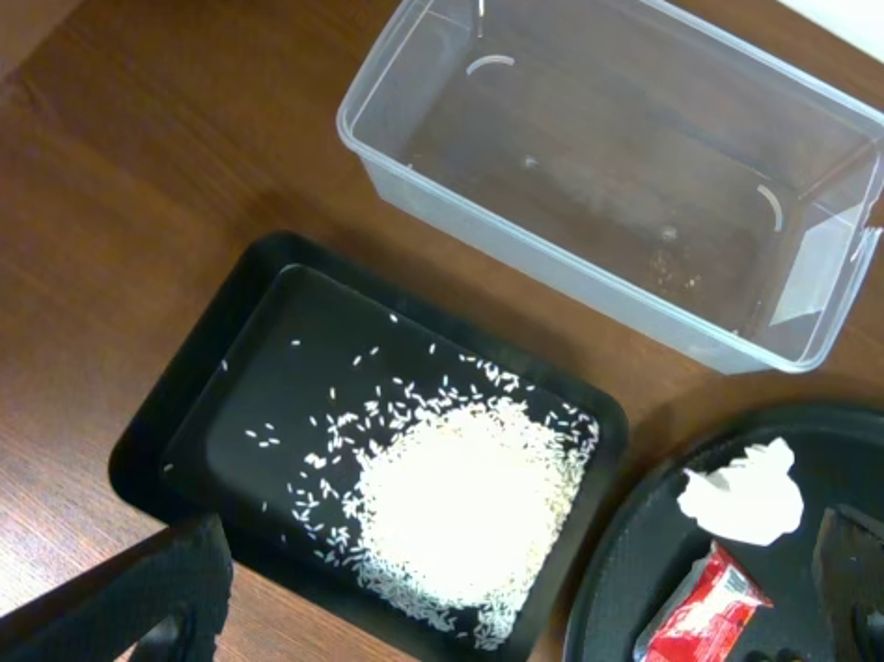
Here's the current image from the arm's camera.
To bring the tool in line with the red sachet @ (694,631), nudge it right.
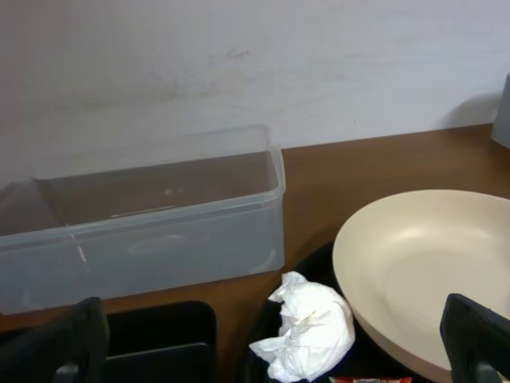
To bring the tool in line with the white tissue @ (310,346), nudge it right.
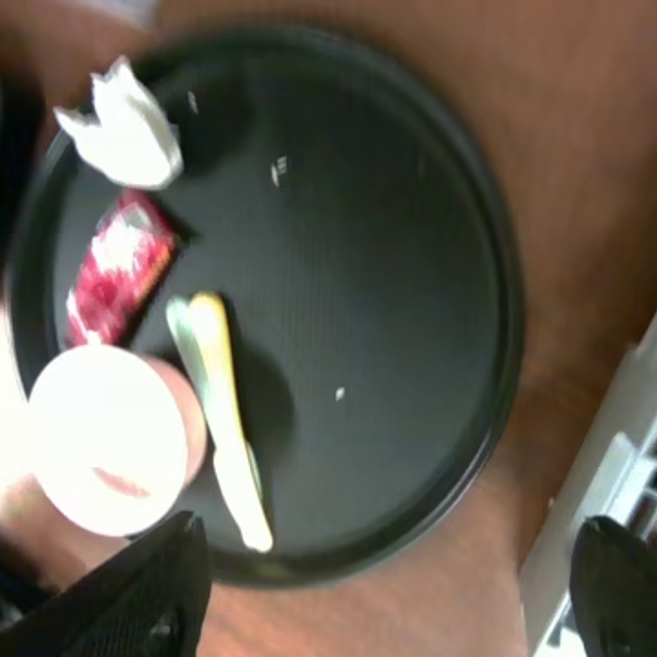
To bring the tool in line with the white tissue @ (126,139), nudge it left.
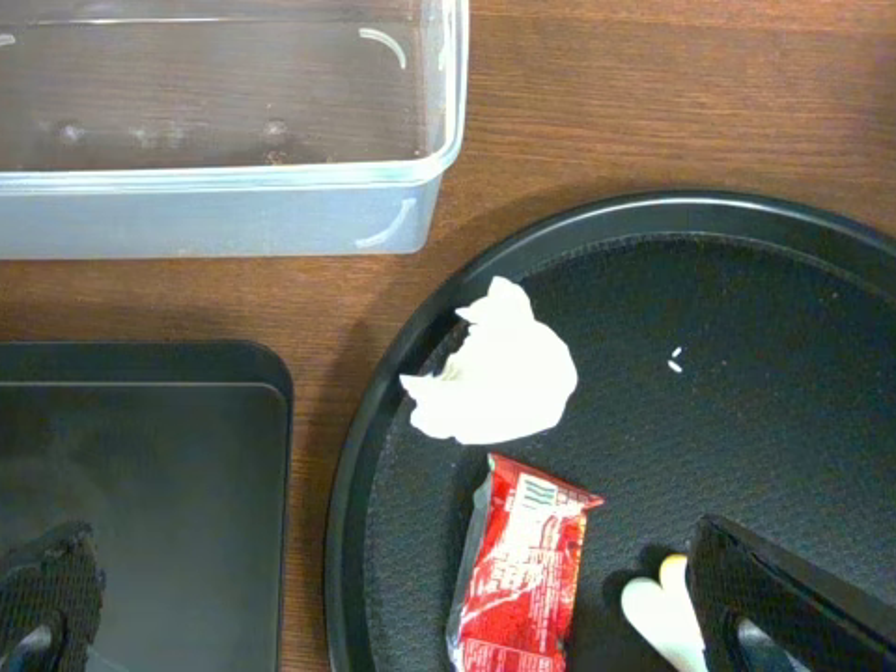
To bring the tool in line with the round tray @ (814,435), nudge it right.
